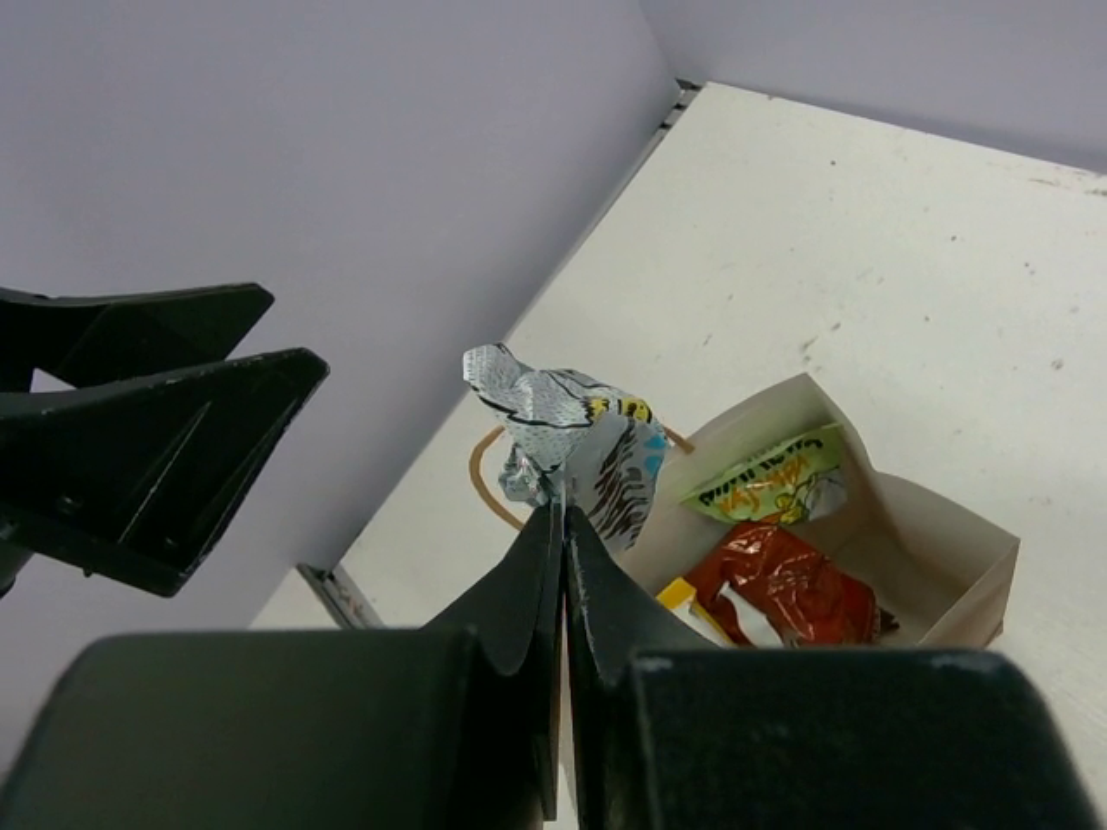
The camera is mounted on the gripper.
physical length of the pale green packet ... 72 millimetres
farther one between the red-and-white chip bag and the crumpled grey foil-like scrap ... The red-and-white chip bag
